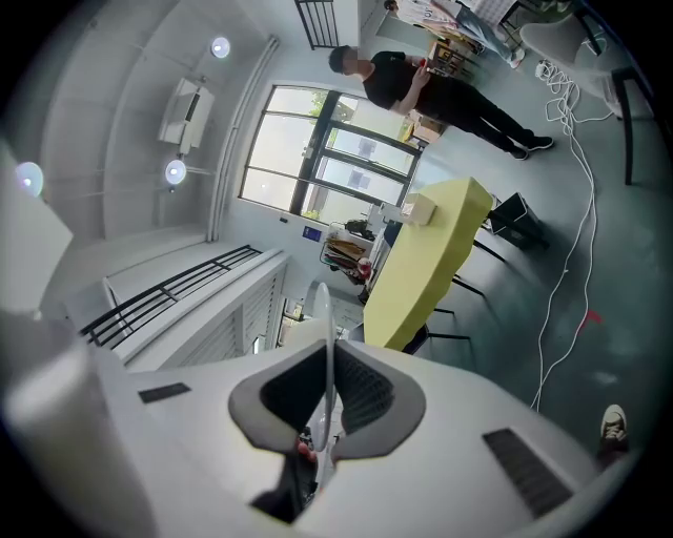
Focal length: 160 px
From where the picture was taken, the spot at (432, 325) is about 1.37 metres away.
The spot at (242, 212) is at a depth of 3.95 metres.
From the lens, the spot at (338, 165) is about 3.57 metres away.
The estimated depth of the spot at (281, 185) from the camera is 3.88 metres.
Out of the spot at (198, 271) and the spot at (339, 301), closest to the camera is the spot at (198, 271).
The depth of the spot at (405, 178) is 3.42 metres.
